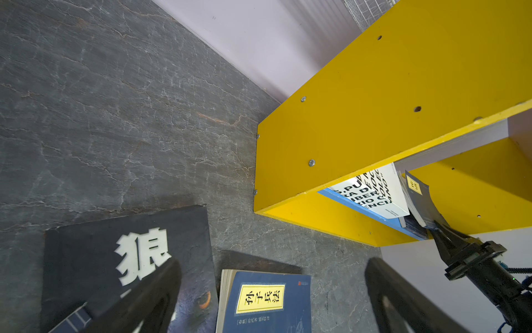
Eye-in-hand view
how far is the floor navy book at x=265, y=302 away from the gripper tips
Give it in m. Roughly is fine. 0.22
